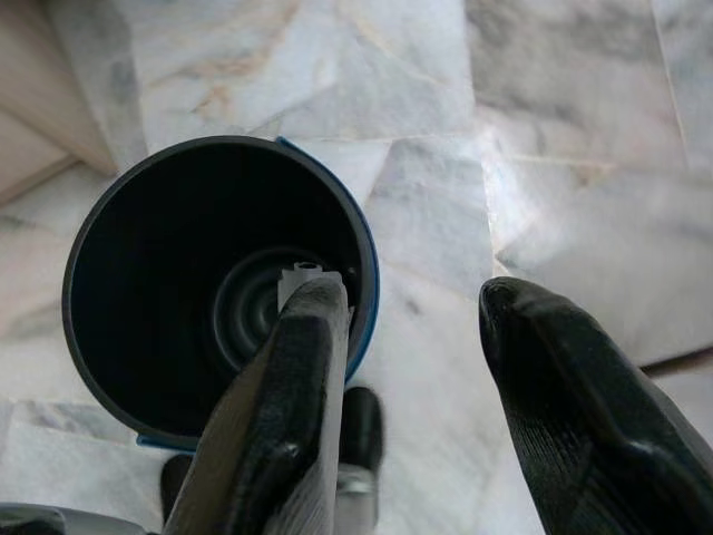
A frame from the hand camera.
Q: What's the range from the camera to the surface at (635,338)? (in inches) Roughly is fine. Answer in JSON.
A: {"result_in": 27}
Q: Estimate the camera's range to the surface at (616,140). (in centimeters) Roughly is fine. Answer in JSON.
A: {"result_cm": 74}
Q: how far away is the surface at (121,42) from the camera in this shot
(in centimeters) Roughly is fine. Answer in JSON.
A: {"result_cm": 85}
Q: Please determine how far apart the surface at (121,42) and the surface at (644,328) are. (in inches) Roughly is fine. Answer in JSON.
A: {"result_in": 41}
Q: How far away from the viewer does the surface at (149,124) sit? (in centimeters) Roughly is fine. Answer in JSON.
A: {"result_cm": 82}
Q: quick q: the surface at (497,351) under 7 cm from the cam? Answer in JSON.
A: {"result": false}
